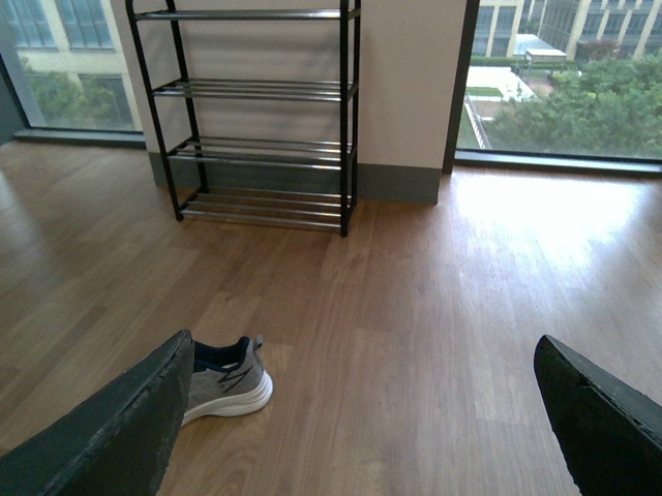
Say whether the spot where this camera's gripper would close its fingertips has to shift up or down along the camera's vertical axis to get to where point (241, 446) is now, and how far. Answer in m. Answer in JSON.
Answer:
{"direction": "down", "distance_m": 0.272}

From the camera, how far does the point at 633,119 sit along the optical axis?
144.2 cm

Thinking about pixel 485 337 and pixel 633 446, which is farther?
pixel 485 337

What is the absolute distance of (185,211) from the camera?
1.231 m

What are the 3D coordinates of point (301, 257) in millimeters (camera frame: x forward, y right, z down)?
(1054, -76, 12)

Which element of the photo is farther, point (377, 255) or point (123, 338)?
point (377, 255)

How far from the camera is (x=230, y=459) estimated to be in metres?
0.605

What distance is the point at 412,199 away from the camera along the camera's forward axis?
52.34 inches

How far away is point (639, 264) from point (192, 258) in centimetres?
113.5

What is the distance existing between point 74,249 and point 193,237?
0.305 m

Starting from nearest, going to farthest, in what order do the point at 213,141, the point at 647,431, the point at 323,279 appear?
1. the point at 647,431
2. the point at 323,279
3. the point at 213,141

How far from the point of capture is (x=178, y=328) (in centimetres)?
83.2

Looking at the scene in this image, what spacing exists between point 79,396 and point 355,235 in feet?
2.420

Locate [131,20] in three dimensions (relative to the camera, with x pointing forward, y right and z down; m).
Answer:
(0.992, -0.485, -0.568)

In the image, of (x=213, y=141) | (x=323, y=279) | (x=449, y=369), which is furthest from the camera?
(x=213, y=141)

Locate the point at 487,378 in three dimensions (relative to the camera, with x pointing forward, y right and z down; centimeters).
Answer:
(72.3, 27.6, 22.2)

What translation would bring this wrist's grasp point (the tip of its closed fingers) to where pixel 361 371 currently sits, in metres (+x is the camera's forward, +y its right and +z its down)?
(0.638, 0.046, 0.190)

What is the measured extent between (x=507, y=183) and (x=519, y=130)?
0.234 m

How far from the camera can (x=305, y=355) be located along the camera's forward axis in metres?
0.770

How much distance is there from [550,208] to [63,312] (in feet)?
4.464

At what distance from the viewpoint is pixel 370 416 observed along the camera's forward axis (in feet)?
2.171

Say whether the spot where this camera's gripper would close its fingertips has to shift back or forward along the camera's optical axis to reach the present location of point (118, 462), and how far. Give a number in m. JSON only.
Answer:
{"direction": "back", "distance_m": 0.031}

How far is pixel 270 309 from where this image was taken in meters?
0.880

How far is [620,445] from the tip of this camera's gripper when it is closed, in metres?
0.053

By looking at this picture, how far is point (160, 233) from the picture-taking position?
1.156m

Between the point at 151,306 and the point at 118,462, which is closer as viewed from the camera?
the point at 118,462
